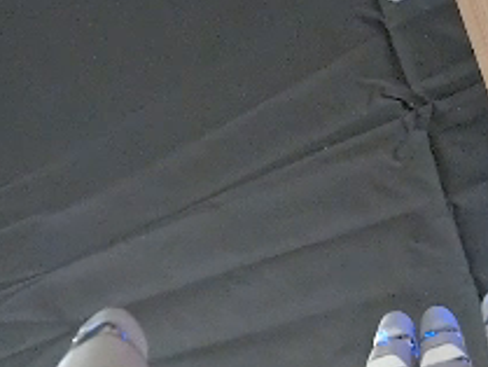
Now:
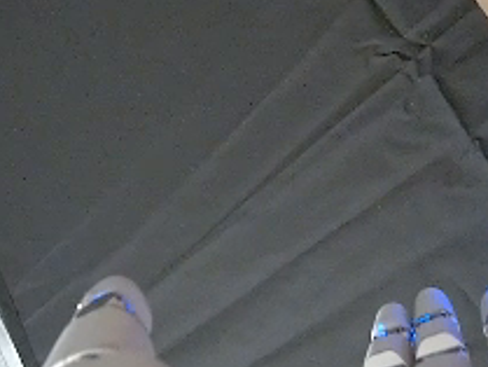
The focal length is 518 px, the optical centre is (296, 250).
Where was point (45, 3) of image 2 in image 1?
out of view
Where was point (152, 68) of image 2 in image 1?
[166, 36]
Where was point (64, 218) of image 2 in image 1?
[39, 152]
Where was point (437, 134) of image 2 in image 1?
[418, 189]
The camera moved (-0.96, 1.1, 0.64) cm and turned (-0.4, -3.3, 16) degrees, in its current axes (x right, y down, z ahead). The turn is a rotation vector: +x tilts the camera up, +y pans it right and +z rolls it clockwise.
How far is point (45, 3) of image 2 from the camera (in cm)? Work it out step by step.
Match in image 1: out of view, so can't triangulate
Depth by eye ≈ 87.5 cm
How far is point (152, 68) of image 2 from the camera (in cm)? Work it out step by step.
Match in image 1: (166, 36)
Lens distortion: small, but non-square pixels can throw off triangulation
Depth by eye ≈ 78.4 cm
